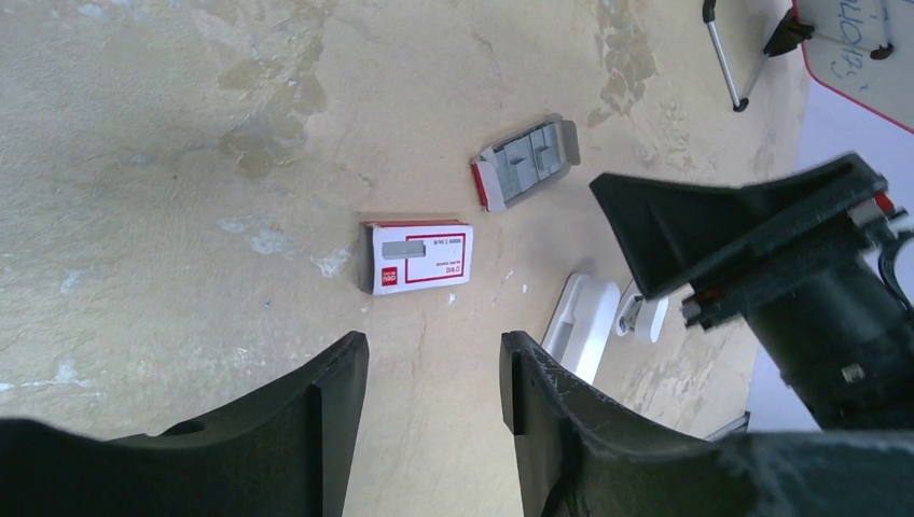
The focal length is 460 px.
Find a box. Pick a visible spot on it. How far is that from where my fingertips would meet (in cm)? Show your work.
Where the fingertips would meet: pixel (439, 341), depth ≈ 14.8 cm
Box: pixel (414, 252), depth ≈ 25.8 cm
Ahead = object depth - fingertip depth = 25.8 - 14.8 = 11.0 cm
Right of the fingertips ≈ -2.0 cm
Down from the fingertips ≈ -3.1 cm
Straight-line distance = sqrt(ahead^2 + right^2 + down^2) = sqrt(11.0^2 + (-2.0)^2 + (-3.1)^2) = 11.6 cm
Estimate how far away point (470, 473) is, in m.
0.345
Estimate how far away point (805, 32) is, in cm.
55.2
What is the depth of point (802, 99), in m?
0.713
